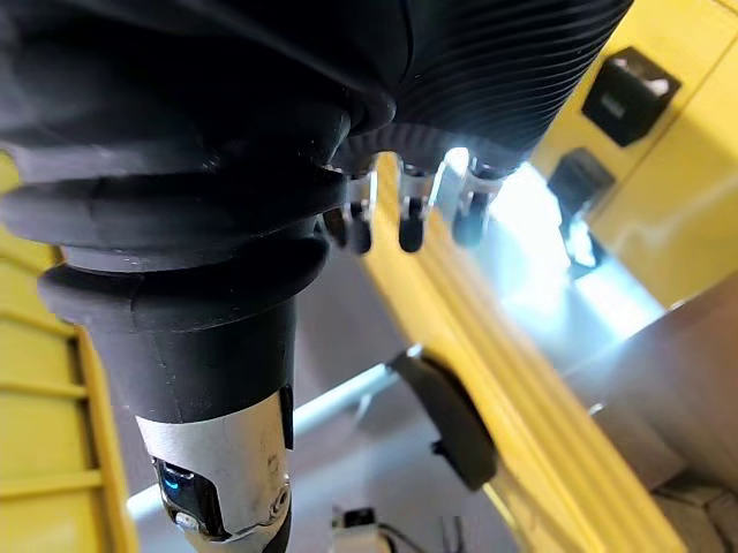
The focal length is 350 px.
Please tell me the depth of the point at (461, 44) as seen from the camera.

about 2.6 inches

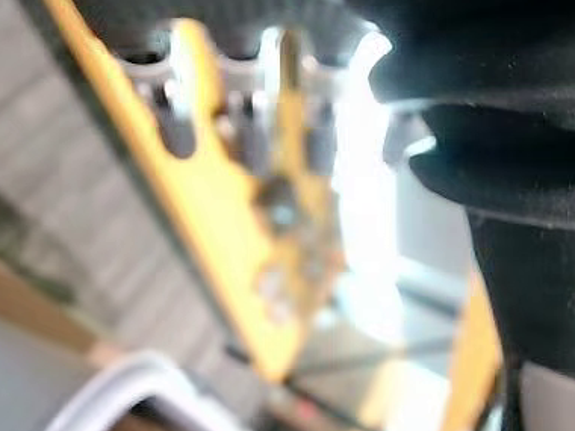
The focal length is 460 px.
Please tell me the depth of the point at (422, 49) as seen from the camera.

about 2.5 inches

